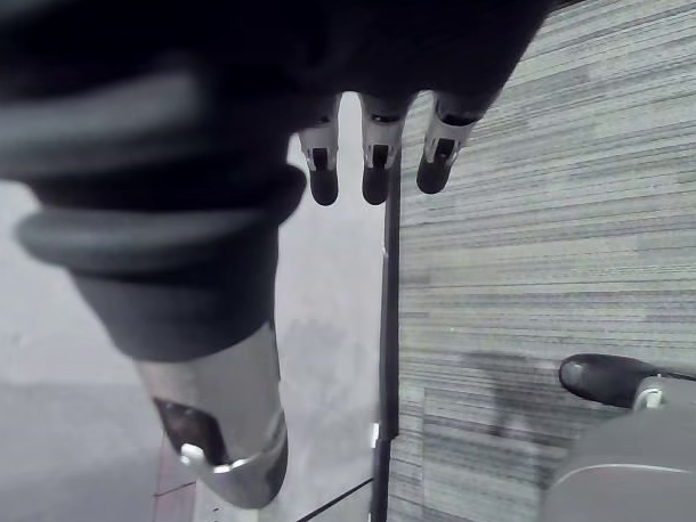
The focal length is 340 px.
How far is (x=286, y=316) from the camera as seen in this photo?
1.578 ft

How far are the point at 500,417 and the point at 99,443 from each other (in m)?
0.590

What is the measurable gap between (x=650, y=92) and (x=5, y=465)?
37.40 inches

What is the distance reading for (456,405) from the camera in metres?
0.648

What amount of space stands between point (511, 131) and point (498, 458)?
0.626 meters

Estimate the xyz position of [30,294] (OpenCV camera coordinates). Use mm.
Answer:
(-243, 26, 256)

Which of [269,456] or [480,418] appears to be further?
[480,418]

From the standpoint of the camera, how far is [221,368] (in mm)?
104

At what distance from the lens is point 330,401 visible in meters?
0.536

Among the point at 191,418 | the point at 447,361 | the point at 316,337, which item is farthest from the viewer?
the point at 447,361

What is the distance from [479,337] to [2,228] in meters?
0.670

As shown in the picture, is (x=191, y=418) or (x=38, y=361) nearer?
(x=191, y=418)

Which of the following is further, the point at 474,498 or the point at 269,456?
the point at 474,498

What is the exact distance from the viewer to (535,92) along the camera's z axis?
28.14 inches

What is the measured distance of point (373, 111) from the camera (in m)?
0.135

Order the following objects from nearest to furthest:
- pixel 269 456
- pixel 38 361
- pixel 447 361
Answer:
pixel 269 456 < pixel 38 361 < pixel 447 361

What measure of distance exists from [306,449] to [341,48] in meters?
0.526

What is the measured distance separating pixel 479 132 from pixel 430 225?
0.220 meters

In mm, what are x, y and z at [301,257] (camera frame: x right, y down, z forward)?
(-71, -6, 522)

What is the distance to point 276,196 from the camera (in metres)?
0.065

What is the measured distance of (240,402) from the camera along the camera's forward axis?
122 mm

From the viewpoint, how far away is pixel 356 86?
6.8 centimetres

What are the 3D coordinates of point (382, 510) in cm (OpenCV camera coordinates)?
(6.4, 46.3, 62.0)
